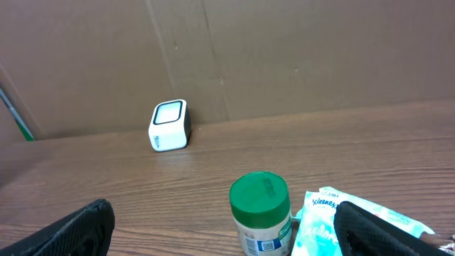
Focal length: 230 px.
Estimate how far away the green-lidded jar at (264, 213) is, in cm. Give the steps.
Physical size ≈ 5.9 cm
Endpoints: (233, 215), (290, 212)
Size in pixels = √((290 - 233)² + (215 - 212)²) = 57 px
Distance = focal length · physical size / size in pixels = 230 · 5.9 / 57 = 23.8 cm
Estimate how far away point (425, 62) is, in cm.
48.8
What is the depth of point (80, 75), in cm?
72.4
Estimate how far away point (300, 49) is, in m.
0.534
